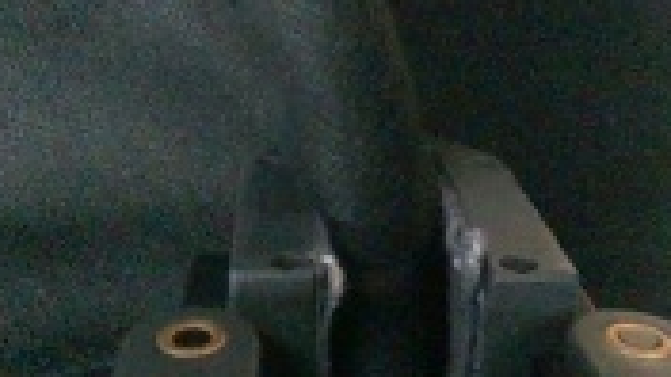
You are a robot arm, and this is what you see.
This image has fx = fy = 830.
Judging by depth only, is the surface at x=413, y=348 nearer to the viewer than the surface at x=512, y=24?
yes
How far is the surface at x=150, y=93 from where the picture was taken?
The surface at x=150, y=93 is at a depth of 145 millimetres.
camera distance: the surface at x=566, y=66 less than the surface at x=375, y=196?
no
At what distance from the camera does the surface at x=32, y=180 appear?
In this image, the depth of the surface at x=32, y=180 is roughly 147 millimetres.
Tell me the distance from the viewpoint to the surface at x=569, y=17.
From where the picture was taken, the surface at x=569, y=17 is about 147 millimetres away.
